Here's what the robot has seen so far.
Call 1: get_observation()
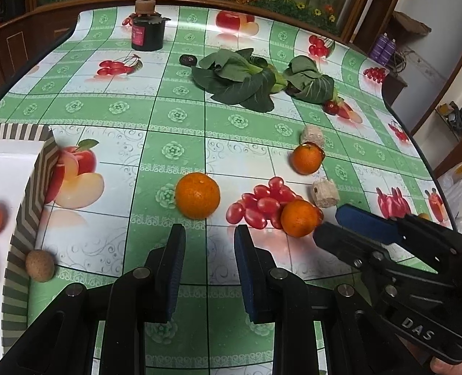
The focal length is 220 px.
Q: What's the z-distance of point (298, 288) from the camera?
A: 73 millimeters.
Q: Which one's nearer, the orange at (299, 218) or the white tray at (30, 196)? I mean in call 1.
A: The white tray.
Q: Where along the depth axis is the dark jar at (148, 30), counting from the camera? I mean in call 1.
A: 279 millimeters.
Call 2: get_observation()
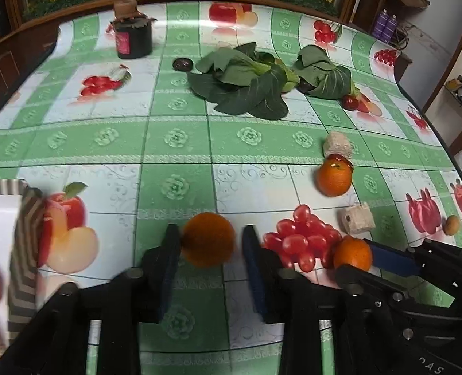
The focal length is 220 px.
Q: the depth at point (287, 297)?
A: 73 millimeters.
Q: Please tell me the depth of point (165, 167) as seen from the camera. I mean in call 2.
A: 177 millimeters.
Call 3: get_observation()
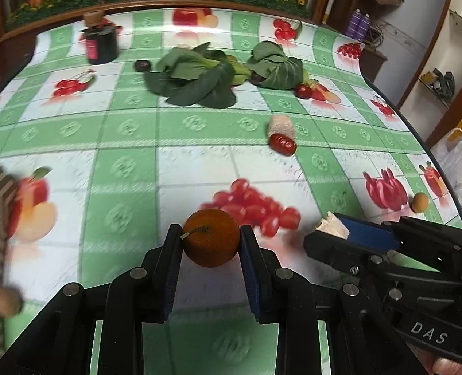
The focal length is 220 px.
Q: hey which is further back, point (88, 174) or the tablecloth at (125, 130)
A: The tablecloth at (125, 130).
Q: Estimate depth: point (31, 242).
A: 119 millimeters.
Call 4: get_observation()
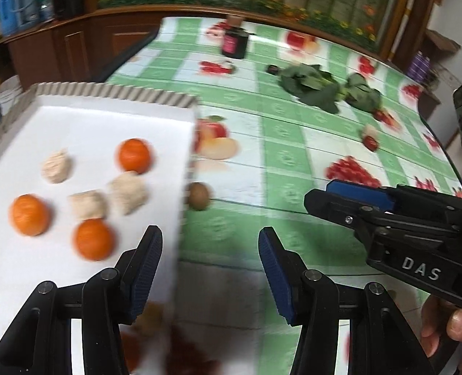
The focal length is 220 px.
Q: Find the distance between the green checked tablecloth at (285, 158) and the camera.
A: 249 millimeters.
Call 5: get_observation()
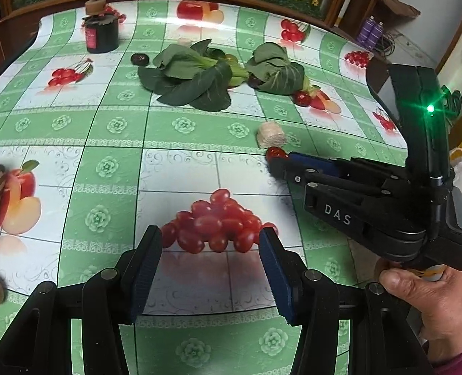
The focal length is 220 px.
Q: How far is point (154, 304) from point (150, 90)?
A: 232 millimeters.
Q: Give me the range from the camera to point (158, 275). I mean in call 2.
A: 79 millimeters.
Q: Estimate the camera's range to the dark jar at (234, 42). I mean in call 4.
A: 383 millimeters.
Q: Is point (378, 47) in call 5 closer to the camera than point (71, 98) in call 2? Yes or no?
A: No.
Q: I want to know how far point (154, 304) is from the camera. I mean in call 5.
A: 132 millimeters.
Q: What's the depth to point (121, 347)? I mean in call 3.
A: 44 millimeters.
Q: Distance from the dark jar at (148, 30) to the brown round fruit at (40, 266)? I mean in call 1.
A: 356 millimeters.
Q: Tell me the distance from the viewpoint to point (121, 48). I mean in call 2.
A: 257 millimeters.
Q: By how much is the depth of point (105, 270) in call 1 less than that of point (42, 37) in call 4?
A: 562 millimeters.
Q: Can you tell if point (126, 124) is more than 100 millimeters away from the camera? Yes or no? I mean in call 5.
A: Yes.
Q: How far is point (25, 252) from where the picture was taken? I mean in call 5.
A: 115 millimeters.
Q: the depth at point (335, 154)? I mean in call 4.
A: 275 millimeters.
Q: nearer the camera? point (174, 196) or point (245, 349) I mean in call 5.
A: Point (245, 349).
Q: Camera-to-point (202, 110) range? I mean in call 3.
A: 243 millimeters.
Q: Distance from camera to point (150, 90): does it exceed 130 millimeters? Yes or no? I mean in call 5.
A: Yes.
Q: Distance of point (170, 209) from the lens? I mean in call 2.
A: 159 millimeters.
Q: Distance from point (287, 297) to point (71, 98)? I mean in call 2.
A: 296 millimeters.
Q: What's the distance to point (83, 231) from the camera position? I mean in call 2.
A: 136 millimeters.
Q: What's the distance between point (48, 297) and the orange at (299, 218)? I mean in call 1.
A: 199 millimeters.
